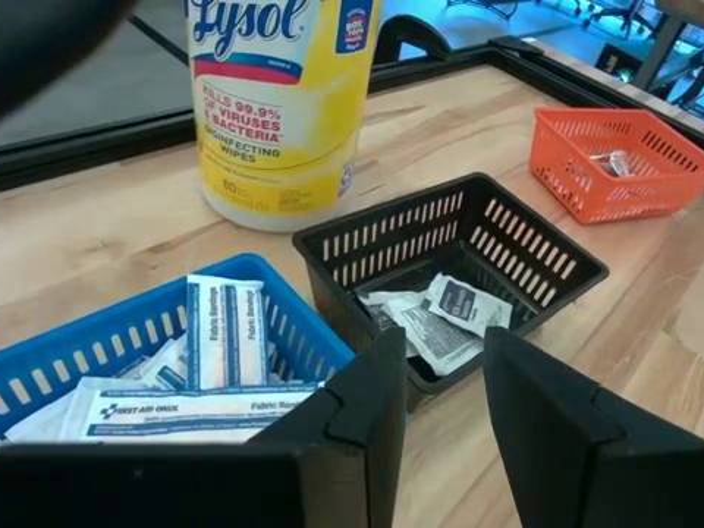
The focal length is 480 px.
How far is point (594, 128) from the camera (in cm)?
49.1
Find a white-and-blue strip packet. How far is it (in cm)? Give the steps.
Location: (228, 357)
Endpoints: (228, 279), (228, 386)
Apparent span = 386 - 279 = 107 px
True span ≈ 5.0 cm
Distance = focal length · true span / apparent span = 480 · 5.0 / 107 = 22.4 cm
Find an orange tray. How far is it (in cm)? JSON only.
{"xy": [559, 153], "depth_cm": 42.6}
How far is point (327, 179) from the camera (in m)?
0.32
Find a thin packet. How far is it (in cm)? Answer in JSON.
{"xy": [465, 305], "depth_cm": 31.1}
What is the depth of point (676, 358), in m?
0.33
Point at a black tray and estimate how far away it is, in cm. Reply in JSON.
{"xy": [458, 229], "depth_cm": 35.5}
